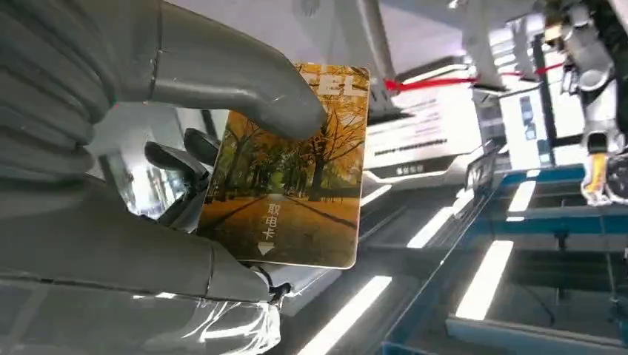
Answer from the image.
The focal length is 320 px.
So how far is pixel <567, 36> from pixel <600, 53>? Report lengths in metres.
Approx. 0.14 metres

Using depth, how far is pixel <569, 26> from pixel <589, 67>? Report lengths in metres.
Approx. 0.20 metres

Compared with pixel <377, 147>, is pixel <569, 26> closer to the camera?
Yes

